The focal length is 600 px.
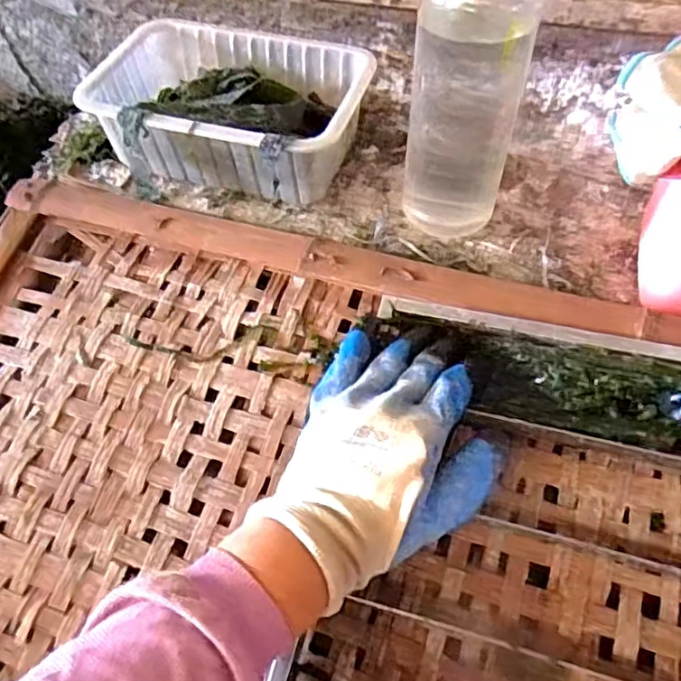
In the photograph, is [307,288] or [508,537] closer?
[508,537]

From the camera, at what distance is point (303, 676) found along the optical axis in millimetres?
357

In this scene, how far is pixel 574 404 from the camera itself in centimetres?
37.7

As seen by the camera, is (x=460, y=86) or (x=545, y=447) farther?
(x=460, y=86)

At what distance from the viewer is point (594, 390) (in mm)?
370

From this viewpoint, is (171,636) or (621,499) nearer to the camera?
(171,636)

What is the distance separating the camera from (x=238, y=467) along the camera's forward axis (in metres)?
0.42

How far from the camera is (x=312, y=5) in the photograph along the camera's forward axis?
1.917 ft

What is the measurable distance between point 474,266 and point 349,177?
169 mm

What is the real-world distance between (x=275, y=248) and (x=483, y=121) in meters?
0.19

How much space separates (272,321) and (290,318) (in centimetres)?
1.5

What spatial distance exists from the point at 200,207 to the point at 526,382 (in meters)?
0.36

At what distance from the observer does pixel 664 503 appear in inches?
14.45

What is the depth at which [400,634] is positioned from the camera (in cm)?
36.1

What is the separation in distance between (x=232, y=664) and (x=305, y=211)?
41.0 cm

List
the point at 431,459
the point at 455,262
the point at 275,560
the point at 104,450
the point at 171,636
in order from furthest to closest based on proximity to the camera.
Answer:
1. the point at 455,262
2. the point at 104,450
3. the point at 431,459
4. the point at 275,560
5. the point at 171,636

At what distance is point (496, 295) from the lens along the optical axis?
0.44m

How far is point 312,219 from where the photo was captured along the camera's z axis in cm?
57.4

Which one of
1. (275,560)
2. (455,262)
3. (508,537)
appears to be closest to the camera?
(275,560)

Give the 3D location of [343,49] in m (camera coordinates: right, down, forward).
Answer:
(0.003, -0.289, 0.598)

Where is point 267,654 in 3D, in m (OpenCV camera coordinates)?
(-0.034, 0.146, 0.279)

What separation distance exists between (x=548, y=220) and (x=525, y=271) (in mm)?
81

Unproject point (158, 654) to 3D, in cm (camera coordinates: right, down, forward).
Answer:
(-7.7, 13.3, 25.6)
